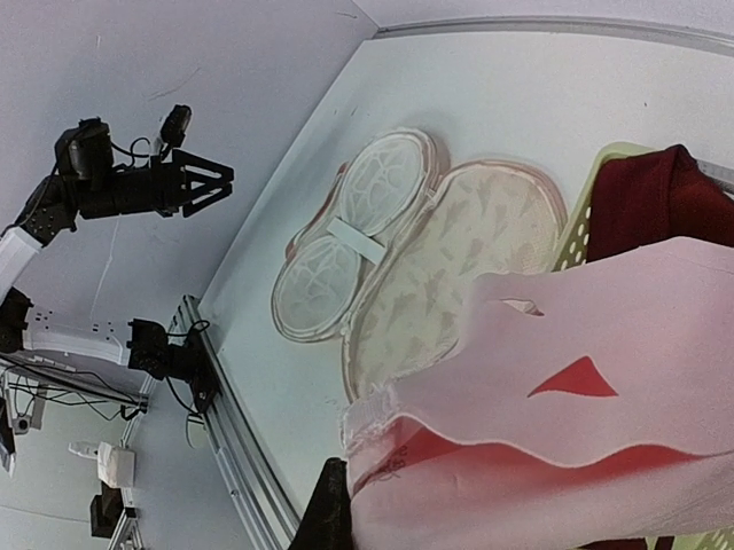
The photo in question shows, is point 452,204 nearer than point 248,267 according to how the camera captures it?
Yes

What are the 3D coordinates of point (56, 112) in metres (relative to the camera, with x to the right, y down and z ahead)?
(-0.548, -0.297, 0.527)

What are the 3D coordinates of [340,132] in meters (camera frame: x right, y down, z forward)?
(-0.034, -0.256, 0.669)

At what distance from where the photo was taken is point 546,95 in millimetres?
390

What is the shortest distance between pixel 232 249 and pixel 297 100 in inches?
13.55

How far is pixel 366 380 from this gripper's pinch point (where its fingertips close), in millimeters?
336

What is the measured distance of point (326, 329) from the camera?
0.470 m

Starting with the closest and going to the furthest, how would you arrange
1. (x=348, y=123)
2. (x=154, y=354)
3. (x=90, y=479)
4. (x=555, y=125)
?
1. (x=555, y=125)
2. (x=154, y=354)
3. (x=348, y=123)
4. (x=90, y=479)

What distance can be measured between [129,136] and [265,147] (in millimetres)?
282

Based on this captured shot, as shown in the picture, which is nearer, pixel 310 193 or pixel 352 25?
pixel 310 193

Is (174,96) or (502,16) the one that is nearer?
(502,16)

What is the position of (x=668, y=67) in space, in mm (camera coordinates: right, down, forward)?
(325, -220, 285)

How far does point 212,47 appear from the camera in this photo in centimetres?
63.1

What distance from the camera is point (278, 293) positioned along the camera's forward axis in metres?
0.556

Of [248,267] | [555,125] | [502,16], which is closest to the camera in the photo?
[555,125]

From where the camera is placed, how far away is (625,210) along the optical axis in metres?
0.225

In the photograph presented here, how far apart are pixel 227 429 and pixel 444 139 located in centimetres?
53.2

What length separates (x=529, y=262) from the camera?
33.9 centimetres

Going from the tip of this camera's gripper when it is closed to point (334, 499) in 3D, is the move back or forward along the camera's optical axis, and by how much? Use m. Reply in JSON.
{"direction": "back", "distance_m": 0.021}

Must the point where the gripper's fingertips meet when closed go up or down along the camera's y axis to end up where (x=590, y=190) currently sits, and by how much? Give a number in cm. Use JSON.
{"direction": "up", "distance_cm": 11.2}

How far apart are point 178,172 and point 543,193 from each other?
0.392 meters

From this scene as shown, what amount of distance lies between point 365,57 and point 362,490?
2.675 feet

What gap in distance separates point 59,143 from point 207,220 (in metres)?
0.433

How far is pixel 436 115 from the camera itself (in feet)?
1.668

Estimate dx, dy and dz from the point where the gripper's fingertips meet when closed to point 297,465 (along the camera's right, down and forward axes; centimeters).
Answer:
(-7.8, 18.8, 36.0)

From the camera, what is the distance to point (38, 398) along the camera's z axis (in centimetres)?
69.4

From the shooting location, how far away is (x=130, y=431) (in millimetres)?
897
